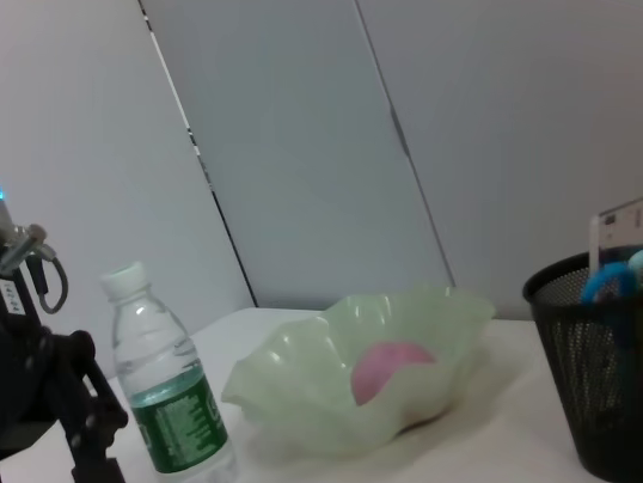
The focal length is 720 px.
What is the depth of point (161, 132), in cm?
98.4
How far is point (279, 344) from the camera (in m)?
0.641
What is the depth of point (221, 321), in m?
1.004
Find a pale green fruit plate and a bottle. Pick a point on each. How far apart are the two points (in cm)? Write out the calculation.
Pale green fruit plate: at (374, 373), depth ≈ 51.5 cm
Bottle: at (166, 404), depth ≈ 51.6 cm
Difference across the image ≈ 14.9 cm
Depth difference = 51.6 − 51.5 = 0.1 cm
Total distance = √(difference across the image² + depth difference²) = √(14.9² + 0.1²) = 14.9 cm
